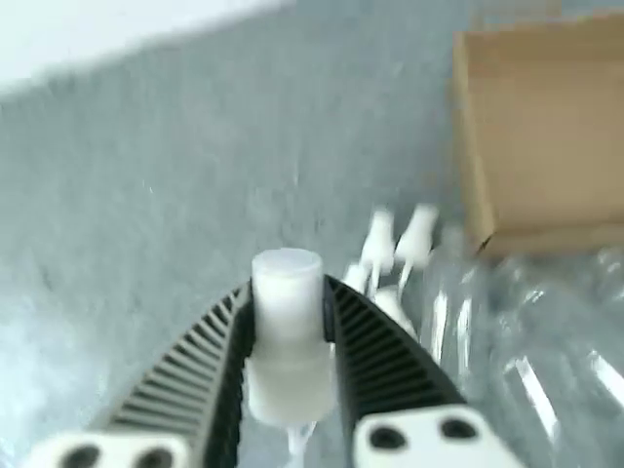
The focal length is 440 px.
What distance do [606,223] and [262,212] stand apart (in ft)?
0.768

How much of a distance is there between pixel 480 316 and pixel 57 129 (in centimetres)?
37.5

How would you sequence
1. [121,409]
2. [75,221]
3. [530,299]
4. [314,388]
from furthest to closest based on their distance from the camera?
[75,221] > [530,299] > [314,388] > [121,409]

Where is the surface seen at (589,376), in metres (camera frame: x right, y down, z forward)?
(0.166, 0.084, 0.262)

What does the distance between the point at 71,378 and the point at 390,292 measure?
0.775ft

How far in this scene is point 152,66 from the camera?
1.270 feet

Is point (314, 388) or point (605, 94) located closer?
point (314, 388)

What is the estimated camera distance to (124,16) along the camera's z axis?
16.20 inches

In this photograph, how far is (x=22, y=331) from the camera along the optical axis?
0.337 m

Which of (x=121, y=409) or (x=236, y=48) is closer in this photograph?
(x=121, y=409)

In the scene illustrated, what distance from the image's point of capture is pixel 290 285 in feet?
0.392

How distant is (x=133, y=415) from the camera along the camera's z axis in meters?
0.080

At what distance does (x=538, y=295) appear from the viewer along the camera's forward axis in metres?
0.280

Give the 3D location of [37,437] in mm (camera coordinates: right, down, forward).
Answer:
(-192, 142, 309)

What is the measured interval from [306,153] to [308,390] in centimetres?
23.3

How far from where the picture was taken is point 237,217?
33.1 centimetres

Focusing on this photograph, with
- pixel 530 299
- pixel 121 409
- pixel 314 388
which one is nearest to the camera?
pixel 121 409

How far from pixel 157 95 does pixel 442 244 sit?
0.264 metres

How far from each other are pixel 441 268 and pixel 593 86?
0.187m

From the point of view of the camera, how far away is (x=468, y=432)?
74 mm

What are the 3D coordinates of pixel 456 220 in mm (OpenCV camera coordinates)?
(99, -10, 298)

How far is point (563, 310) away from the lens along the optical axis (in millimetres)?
275

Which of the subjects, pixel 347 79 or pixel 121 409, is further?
pixel 347 79
